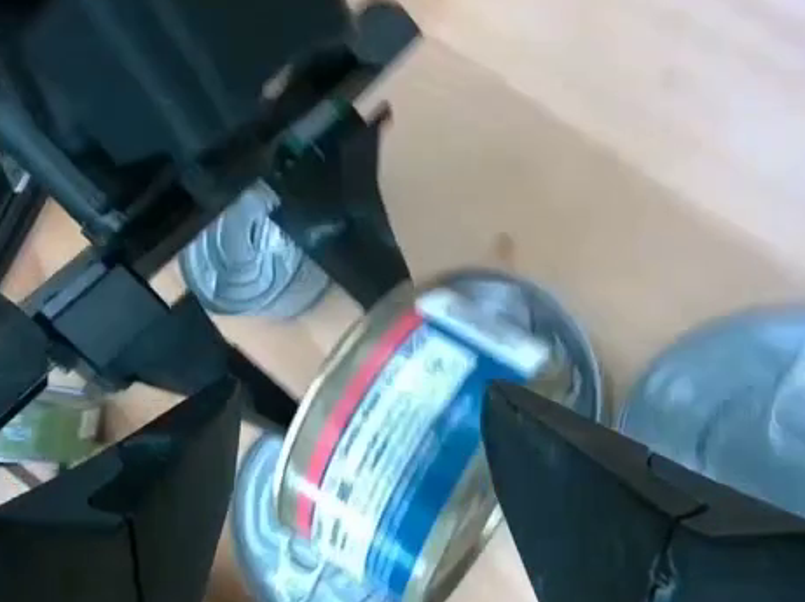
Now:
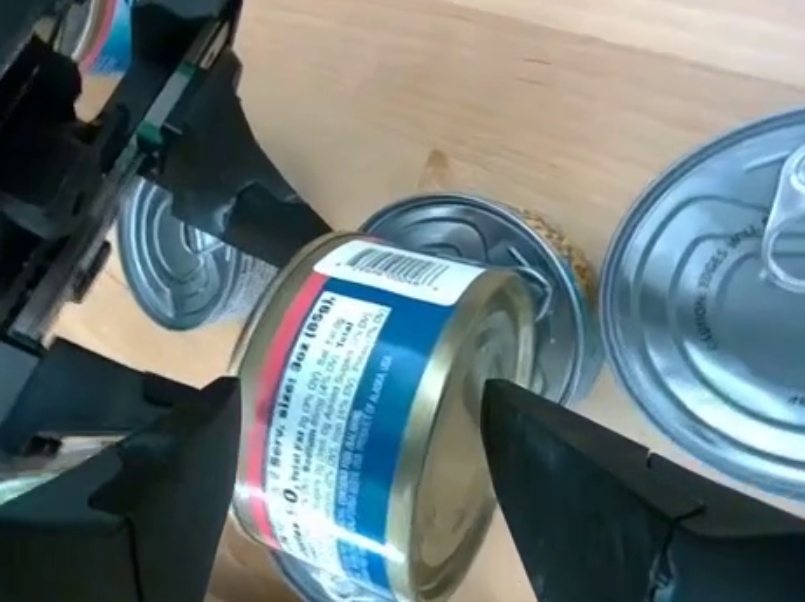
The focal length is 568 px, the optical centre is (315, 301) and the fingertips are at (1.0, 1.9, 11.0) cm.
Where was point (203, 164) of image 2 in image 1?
[329, 187]
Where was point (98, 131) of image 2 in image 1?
[273, 133]
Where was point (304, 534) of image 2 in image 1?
[342, 532]
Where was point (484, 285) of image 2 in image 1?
[550, 364]
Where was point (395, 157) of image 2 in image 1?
[465, 227]
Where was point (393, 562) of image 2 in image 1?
[416, 576]
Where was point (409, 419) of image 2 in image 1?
[470, 462]
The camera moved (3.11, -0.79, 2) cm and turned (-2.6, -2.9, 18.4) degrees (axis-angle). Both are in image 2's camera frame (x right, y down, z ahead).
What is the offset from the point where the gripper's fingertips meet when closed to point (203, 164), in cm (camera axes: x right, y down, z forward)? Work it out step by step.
Same point in image 1: (329, 187)
Lens distortion: small
Without the rotation = (329, 187) rotated by (2.6, 2.9, -18.4) degrees = (316, 157)
Parallax in x = 316 - 203 = 113 px
Pixels from centre = 316 - 315 = 1 px
Depth = (focal length * move right - pixels from centre * move ahead) / parallax = (568 * 3.11 - 1 * 2) / 113 = (1766.48 - 2) / 113 = 1764.48 / 113 = 15.6 cm
Right of the camera = (x - centre x) * depth / focal length = (203 - 315) * 15.6 / 568 = -3.1 cm
Down from the camera = (y - centre y) * depth / focal length = (164 - 301) * 15.6 / 568 = -3.8 cm
From the fingertips = (right, down, depth) - fingertips = (-3.1, -3.8, 15.6) - (1.0, 1.9, 11.0) = (-4.1, -5.7, 4.6) cm
If I closed now, would that point be between the fingertips? no
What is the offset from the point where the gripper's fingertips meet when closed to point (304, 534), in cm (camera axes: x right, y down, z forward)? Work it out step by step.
Same point in image 1: (342, 532)
Lens distortion: small
Without the rotation = (342, 532) rotated by (2.6, 2.9, -18.4) degrees = (437, 480)
Parallax in x = 437 - 304 = 133 px
Pixels from centre = 437 - 315 = 122 px
Depth = (focal length * move right - pixels from centre * move ahead) / parallax = (568 * 3.11 - 122 * 2) / 133 = (1766.48 - 244) / 133 = 1522.48 / 133 = 11.4 cm
Right of the camera = (x - centre x) * depth / focal length = (304 - 315) * 11.4 / 568 = -0.2 cm
Down from the camera = (y - centre y) * depth / focal length = (534 - 301) * 11.4 / 568 = 4.7 cm
From the fingertips = (right, down, depth) - fingertips = (-0.2, 4.7, 11.4) - (1.0, 1.9, 11.0) = (-1.2, 2.8, 0.4) cm
If I closed now, would that point be between the fingertips? no
